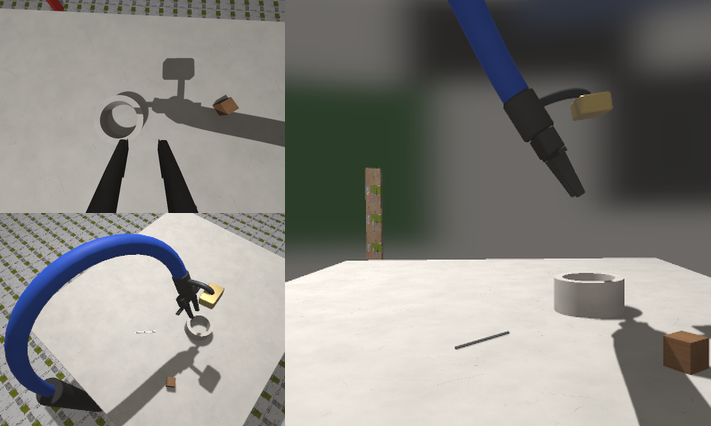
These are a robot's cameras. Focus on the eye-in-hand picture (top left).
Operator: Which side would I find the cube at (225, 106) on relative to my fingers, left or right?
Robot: Right
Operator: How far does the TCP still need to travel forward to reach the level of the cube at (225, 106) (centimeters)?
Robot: Roughly 14.5 centimeters
